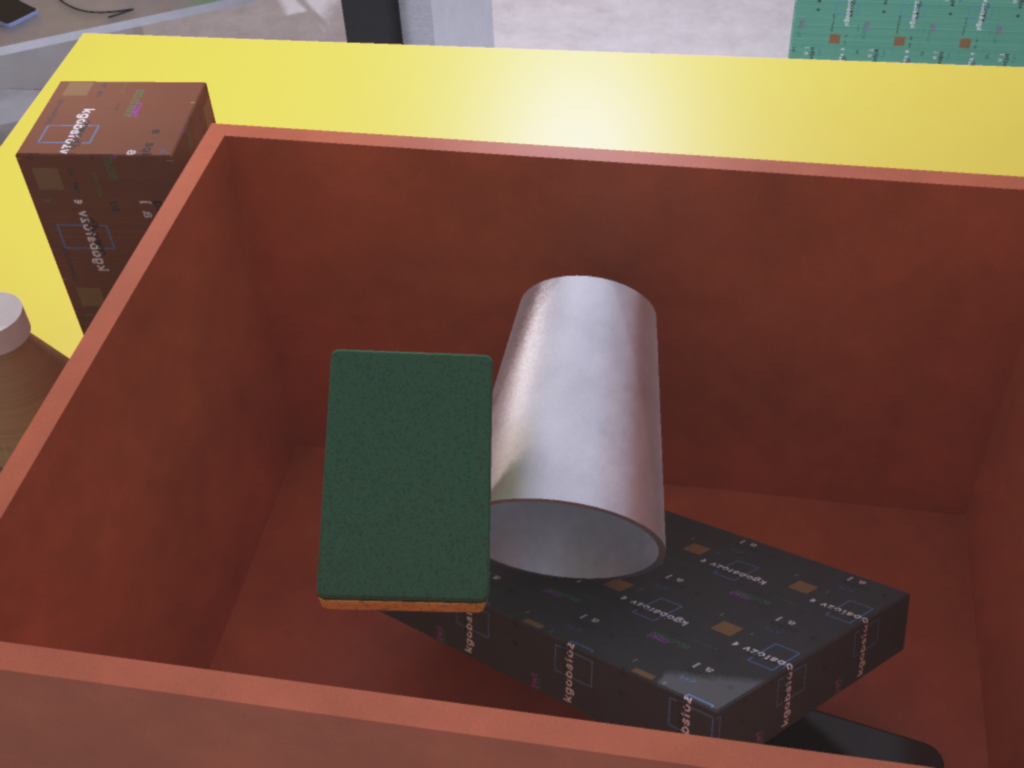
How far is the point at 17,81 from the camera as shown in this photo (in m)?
2.72

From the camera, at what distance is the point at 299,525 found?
2.330 feet

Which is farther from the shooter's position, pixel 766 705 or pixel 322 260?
pixel 322 260

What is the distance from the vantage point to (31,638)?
0.47 meters

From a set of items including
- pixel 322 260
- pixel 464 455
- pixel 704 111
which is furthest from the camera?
pixel 704 111

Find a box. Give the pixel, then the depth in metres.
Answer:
(685, 635), 0.515 metres

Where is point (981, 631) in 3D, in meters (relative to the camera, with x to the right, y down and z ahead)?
(0.233, 0.123, 0.631)

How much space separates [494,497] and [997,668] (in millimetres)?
266

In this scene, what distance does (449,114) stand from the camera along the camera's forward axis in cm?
100.3

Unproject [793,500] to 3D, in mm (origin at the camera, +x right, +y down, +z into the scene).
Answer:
(157, 65, 708)

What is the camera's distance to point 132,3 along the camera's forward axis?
233.8 centimetres

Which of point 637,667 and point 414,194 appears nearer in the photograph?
point 637,667

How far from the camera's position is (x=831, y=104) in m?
0.99

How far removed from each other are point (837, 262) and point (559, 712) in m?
0.25

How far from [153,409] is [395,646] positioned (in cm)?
18.5

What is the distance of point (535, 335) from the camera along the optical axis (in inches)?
21.25

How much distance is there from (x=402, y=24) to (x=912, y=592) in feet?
4.82

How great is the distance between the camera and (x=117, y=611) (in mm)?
536
